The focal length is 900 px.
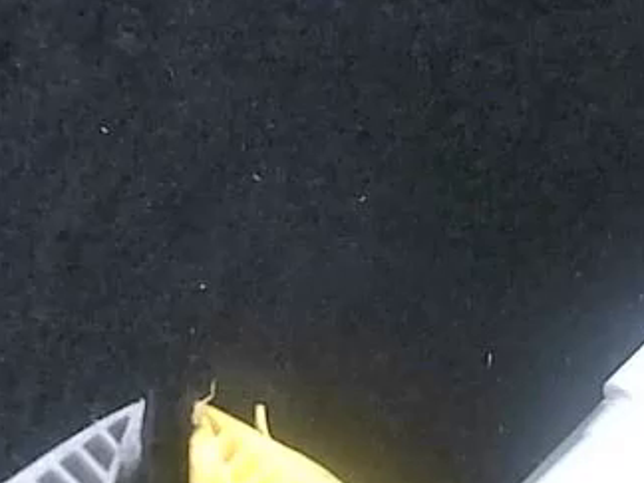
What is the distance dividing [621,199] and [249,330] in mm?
66

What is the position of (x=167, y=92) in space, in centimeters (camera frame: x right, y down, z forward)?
(-2.3, -2.3, 13.8)

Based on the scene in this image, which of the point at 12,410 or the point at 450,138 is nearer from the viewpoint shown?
the point at 12,410

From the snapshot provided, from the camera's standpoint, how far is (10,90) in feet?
0.433

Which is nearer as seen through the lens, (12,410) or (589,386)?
(12,410)

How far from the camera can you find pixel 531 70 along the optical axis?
152mm

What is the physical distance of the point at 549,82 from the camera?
0.153 meters

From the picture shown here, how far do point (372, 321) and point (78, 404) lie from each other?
47mm

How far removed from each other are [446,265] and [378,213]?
14 millimetres

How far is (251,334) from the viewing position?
136 millimetres

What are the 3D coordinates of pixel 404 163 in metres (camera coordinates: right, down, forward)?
(0.013, -0.012, 0.146)

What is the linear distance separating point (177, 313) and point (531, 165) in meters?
0.063

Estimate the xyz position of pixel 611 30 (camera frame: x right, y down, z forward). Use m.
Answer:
(0.048, -0.035, 0.159)

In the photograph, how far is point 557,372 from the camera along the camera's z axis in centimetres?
14.7

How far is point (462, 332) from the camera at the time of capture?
5.70 inches

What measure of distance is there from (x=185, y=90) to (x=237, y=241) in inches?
0.97

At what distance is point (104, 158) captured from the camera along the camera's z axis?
0.134 m

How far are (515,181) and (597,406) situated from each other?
3.9 cm

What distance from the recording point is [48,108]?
13.3 centimetres

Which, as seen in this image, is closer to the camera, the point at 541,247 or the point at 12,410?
the point at 12,410

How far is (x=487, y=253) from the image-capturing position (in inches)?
5.82
